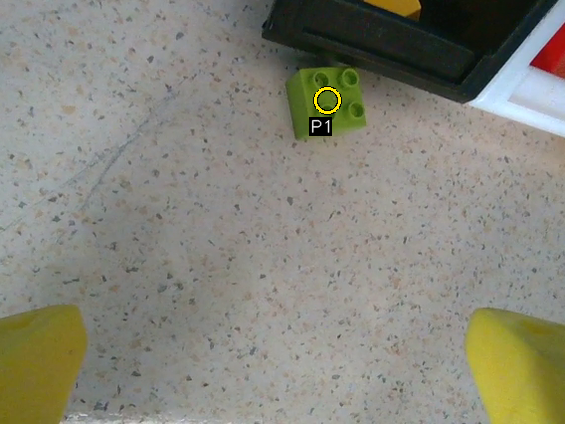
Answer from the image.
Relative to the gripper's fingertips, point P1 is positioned 25 mm to the right, 24 mm up and 119 mm forward.
